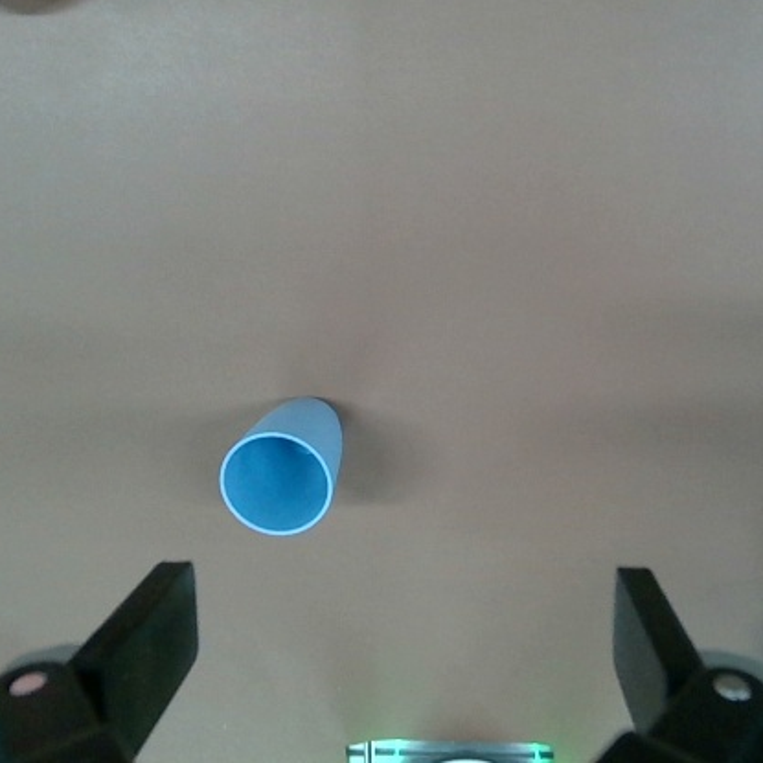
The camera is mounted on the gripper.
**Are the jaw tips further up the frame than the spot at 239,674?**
Yes.

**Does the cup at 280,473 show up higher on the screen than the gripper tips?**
Yes.

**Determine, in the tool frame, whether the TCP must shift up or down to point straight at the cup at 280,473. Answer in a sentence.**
Shift down.

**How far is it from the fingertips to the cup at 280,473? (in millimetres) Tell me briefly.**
Roughly 421 mm.

